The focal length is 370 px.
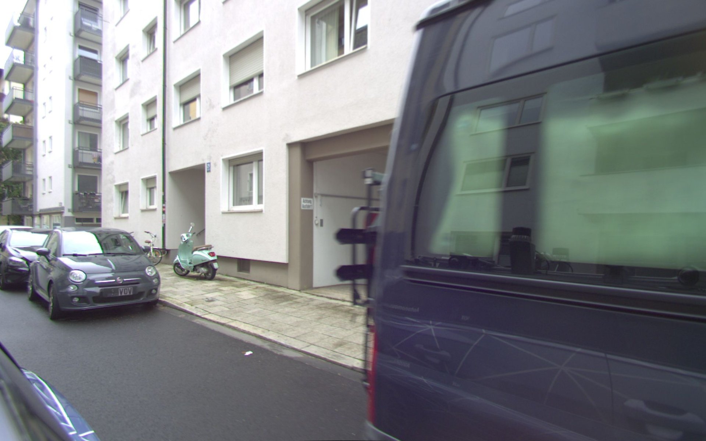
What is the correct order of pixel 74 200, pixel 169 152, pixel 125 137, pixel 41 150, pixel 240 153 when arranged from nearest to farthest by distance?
pixel 240 153, pixel 169 152, pixel 125 137, pixel 74 200, pixel 41 150

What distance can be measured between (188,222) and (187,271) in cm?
387

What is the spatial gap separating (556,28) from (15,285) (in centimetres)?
1122

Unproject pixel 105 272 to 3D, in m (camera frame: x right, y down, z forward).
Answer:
(-4.01, 0.86, 6.08)

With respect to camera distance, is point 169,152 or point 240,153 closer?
point 240,153

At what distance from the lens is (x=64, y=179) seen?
23.3m

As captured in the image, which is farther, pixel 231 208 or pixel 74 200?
pixel 74 200

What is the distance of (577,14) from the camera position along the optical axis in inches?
40.2

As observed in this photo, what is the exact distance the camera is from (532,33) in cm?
109

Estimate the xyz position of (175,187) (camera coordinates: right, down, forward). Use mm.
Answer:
(-5942, -1068, 12682)

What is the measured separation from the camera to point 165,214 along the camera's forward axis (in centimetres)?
1256

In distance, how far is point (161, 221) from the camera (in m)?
12.9

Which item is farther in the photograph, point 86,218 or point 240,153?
point 86,218

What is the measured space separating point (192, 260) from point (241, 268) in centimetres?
142

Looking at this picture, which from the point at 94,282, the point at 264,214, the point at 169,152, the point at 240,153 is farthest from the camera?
the point at 169,152

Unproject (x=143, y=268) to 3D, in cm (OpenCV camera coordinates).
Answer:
(-364, 86, 656)

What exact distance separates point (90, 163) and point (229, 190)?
1987 cm

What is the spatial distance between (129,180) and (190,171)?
158 inches

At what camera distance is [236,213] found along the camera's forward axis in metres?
9.48

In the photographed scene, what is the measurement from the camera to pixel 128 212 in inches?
668

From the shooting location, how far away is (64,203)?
914 inches

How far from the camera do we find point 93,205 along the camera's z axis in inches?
958

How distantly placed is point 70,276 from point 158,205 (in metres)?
7.63
